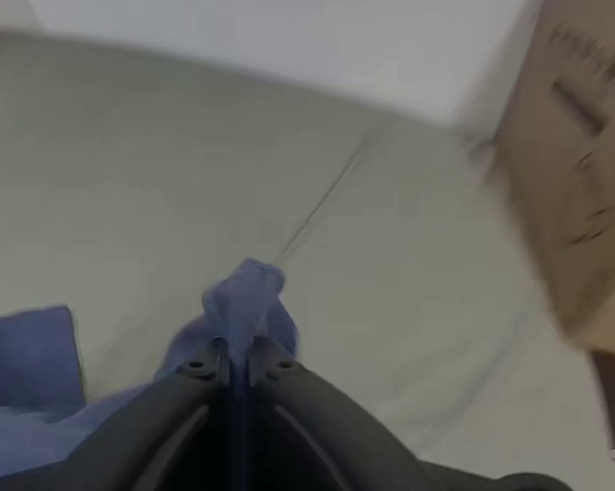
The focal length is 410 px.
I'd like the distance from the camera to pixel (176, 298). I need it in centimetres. 39.0
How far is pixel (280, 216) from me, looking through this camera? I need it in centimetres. 52.6
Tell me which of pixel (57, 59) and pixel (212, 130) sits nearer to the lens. pixel (212, 130)
